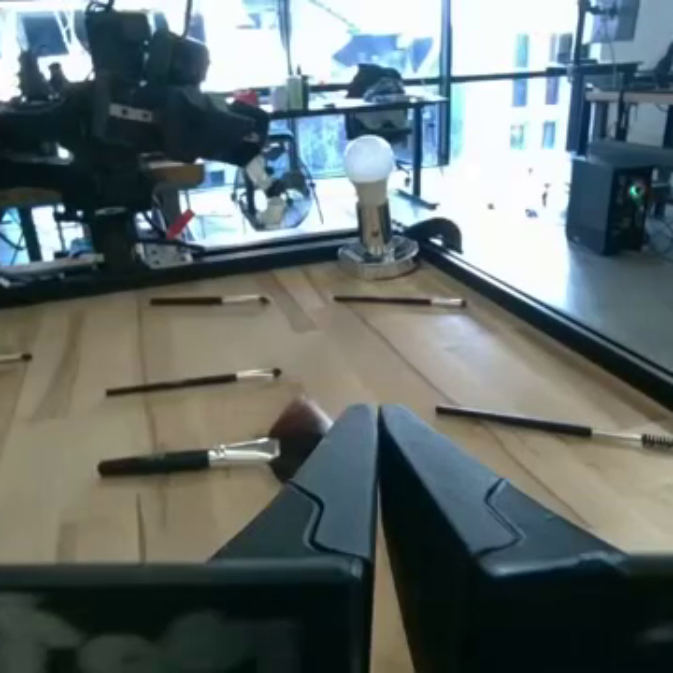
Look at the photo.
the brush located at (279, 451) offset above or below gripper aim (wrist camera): 15.9 centimeters down.
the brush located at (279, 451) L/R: Left.
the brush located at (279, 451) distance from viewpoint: 40.1 centimeters.
